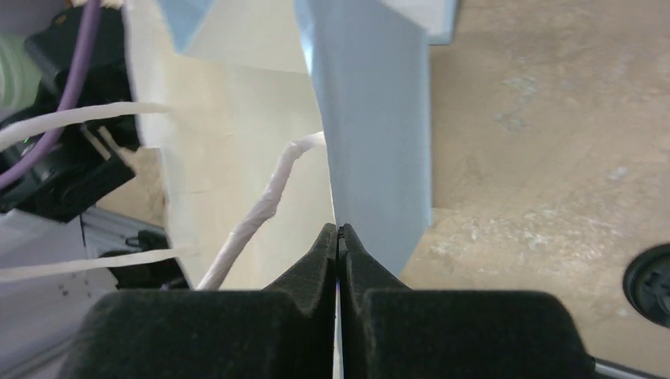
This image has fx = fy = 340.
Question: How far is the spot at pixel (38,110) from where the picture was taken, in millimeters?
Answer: 262 millimeters.

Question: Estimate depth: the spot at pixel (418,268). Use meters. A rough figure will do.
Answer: 0.44 meters.

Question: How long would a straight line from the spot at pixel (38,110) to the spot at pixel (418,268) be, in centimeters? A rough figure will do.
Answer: 41 centimeters.

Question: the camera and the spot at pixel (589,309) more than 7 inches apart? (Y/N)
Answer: Y.

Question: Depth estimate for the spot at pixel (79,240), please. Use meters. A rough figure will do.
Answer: 0.75 meters.

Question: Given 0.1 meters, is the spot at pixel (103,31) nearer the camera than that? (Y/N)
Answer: N.

